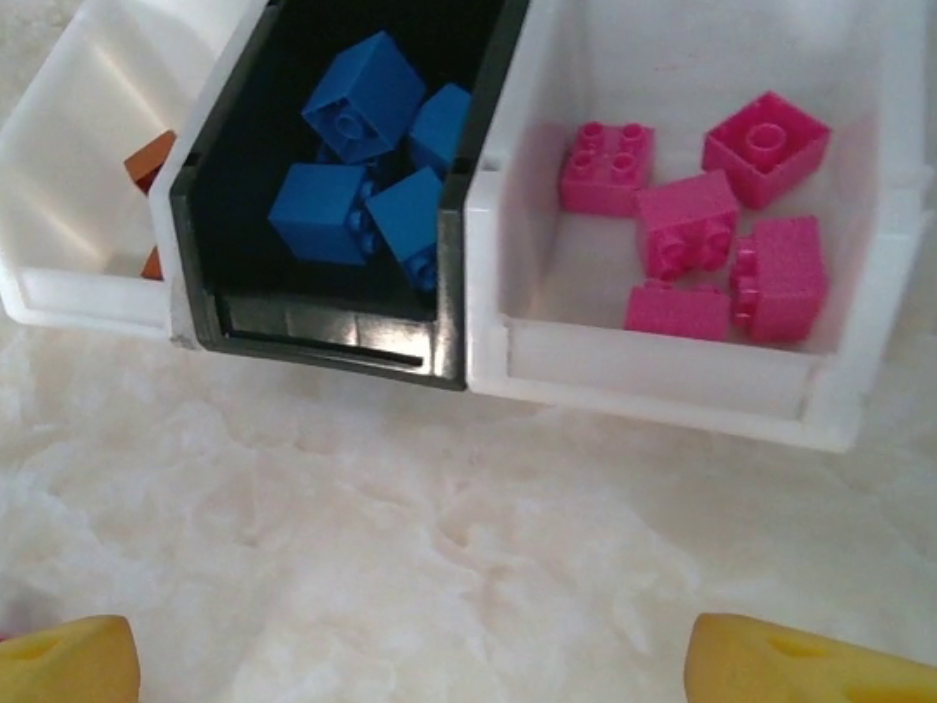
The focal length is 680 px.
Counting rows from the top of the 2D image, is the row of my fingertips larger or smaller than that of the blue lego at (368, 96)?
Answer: larger
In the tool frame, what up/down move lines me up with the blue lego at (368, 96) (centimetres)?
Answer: 6.1 up
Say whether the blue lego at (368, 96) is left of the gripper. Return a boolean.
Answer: true
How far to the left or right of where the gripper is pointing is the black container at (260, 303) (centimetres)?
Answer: 5.9 left
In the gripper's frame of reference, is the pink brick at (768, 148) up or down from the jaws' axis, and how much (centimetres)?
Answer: 4.5 up
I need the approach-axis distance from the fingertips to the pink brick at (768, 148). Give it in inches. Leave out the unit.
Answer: 7.7
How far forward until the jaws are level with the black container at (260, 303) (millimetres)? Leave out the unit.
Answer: 190
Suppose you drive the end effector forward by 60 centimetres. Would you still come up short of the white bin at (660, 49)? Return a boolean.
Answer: false
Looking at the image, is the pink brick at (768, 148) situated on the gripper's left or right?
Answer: right
